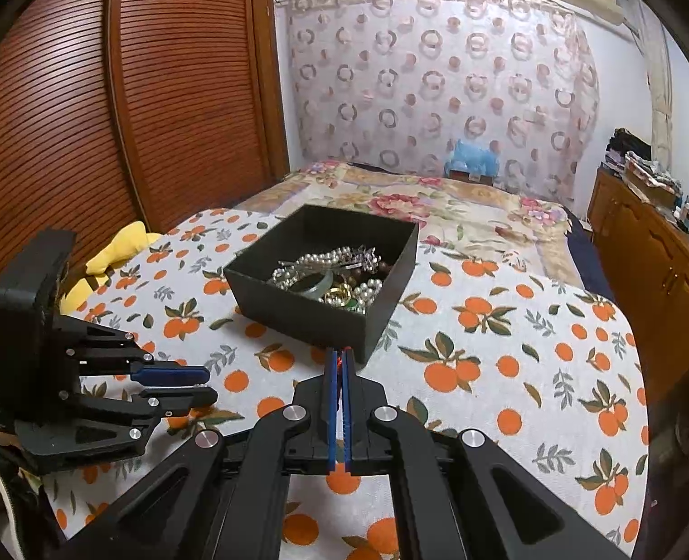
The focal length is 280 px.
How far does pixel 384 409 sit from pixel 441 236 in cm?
88.3

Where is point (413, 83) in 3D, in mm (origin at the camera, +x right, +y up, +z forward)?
(486, 1380, 1565)

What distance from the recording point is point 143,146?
675 mm

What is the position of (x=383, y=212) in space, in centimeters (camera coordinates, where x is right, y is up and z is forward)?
(14.9, 25.7, 103.8)

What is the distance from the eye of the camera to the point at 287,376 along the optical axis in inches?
7.88

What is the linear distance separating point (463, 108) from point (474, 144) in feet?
0.910

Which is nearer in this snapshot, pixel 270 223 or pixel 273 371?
pixel 273 371

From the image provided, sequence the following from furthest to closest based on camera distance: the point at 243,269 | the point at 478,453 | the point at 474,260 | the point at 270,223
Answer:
the point at 270,223, the point at 474,260, the point at 243,269, the point at 478,453

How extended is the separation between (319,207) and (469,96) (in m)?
1.894

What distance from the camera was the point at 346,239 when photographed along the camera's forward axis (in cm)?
29.5

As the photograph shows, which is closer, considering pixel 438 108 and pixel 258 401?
pixel 258 401

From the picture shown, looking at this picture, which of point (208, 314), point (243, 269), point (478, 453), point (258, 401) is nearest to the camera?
point (478, 453)

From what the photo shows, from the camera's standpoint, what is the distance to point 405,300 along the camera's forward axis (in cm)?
25.5

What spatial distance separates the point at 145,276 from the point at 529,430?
462 millimetres

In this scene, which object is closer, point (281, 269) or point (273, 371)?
point (273, 371)

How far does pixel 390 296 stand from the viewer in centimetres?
21.3

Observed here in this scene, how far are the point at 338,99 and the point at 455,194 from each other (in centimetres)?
131.6

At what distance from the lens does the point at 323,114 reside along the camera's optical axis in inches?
76.95

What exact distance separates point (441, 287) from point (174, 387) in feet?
0.822

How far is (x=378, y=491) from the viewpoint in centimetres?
13.1

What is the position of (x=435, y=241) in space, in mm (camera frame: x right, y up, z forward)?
(290, 123, 857)

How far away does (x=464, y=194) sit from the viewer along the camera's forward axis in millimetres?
1163

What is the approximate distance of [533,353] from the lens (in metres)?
0.193
